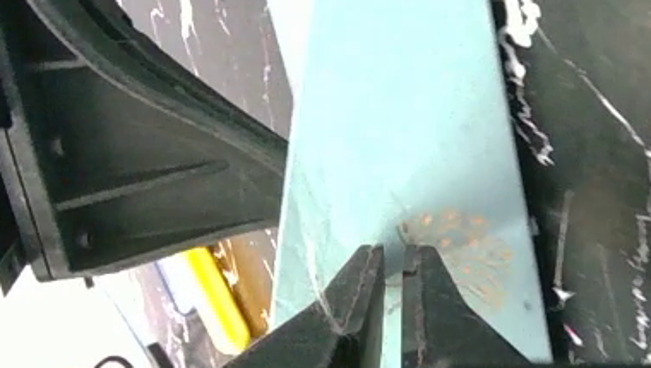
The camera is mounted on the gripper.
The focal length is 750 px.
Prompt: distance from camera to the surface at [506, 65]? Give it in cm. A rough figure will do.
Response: about 15 cm

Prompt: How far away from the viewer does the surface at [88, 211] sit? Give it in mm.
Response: about 229 mm

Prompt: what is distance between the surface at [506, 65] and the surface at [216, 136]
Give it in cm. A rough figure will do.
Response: about 10 cm

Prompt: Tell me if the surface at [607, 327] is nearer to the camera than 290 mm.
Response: yes

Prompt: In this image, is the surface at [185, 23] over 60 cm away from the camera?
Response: no

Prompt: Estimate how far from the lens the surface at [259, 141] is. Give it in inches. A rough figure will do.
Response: about 9 in

